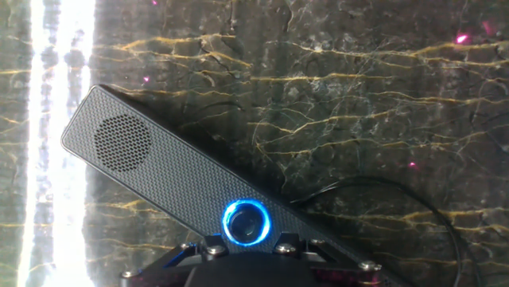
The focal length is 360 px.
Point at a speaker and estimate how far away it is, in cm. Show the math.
Pixel: (117, 136)
Edges: (194, 230), (231, 171)
Span in the image = sqrt((231 - 194)^2 + (230 - 171)^2) = 70 px
Actual span ≈ 5.5 cm
Depth = focal length * actual span / span in the image = 360 * 5.5 / 70 = 28.3 cm
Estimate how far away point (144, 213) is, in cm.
34.2
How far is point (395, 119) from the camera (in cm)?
32.0
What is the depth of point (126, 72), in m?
0.331
